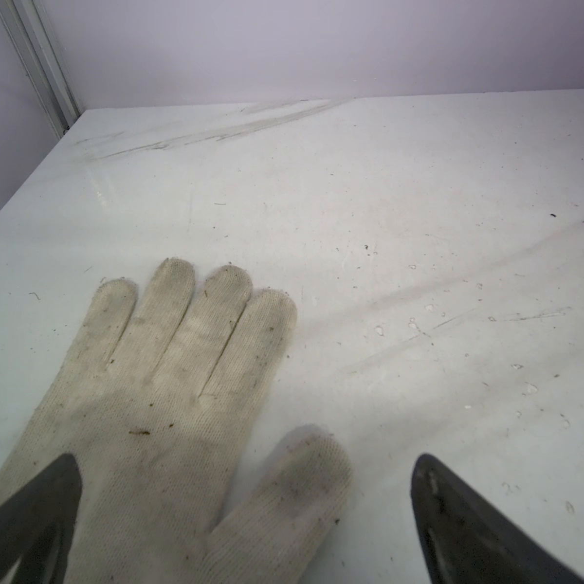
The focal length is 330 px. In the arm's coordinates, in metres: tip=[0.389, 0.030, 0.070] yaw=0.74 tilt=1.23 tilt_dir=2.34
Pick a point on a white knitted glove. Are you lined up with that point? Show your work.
White knitted glove: pixel (152, 402)
Where the gripper would land if lowered straight down: (257, 514)
Offset right in the image ≈ -0.050 m
Offset up in the image ≈ 0.044 m
Image right, in the arm's axes = (cos(yaw), sin(yaw)) = (cos(0.74), sin(0.74)) = (0.738, 0.674)
Image up, in the arm's axes = (-sin(yaw), cos(yaw)) = (-0.674, 0.738)
Move = offset right × image right + offset up × image up = -0.050 × (0.738, 0.674) + 0.044 × (-0.674, 0.738) = (-0.067, -0.001) m
New position = tip + move = (0.389, 0.030) + (-0.067, -0.001) = (0.322, 0.029) m
Length of the move = √((-0.067)² + (-0.001)²) = 0.067 m
Lined up (within 0.02 m)? 0.067 ≥ 0.02, so no
